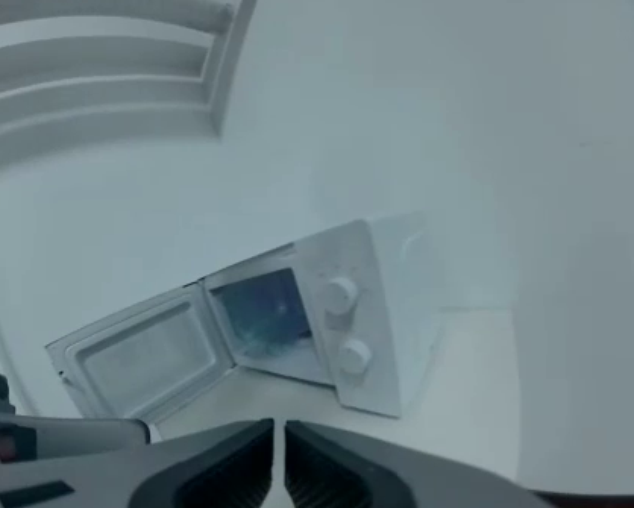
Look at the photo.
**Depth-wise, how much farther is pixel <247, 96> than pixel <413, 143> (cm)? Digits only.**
25.7

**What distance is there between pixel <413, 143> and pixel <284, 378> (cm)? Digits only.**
59.4

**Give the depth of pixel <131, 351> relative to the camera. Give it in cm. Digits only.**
33.4

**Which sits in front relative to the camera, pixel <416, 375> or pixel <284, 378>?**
pixel <416, 375>

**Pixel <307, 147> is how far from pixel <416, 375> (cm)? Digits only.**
64.8

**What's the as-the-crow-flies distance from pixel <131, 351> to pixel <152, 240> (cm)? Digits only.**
40.5

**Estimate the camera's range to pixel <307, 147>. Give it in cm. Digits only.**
68.5

